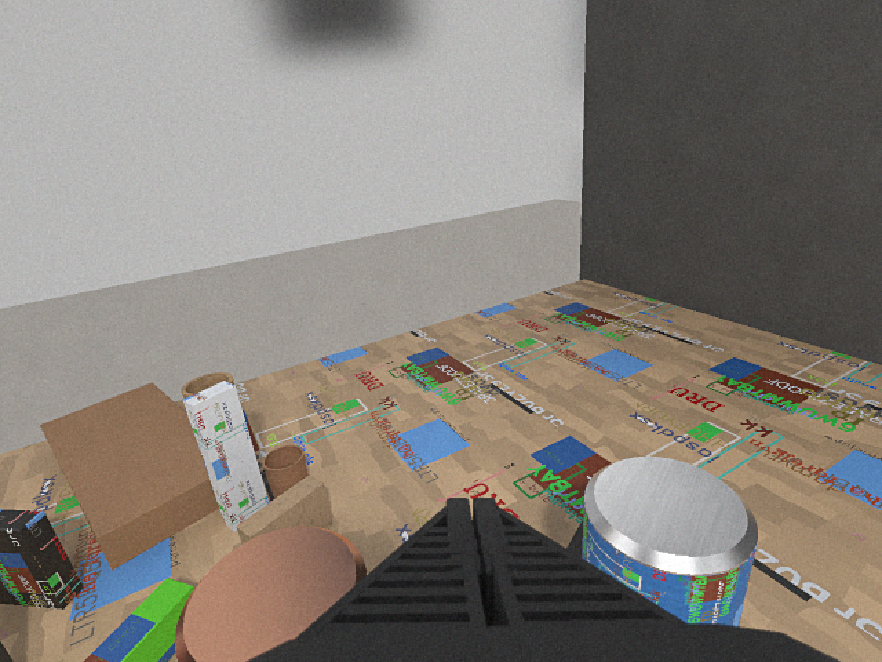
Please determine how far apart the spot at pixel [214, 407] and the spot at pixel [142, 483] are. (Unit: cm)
11 cm.

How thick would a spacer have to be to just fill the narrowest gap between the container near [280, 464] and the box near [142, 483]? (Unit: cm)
2 cm.

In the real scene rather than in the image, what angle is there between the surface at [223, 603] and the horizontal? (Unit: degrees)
0°.

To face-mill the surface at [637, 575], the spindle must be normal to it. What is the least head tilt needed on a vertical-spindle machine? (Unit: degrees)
90°.

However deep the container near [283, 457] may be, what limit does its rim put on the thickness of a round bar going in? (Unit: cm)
3 cm.

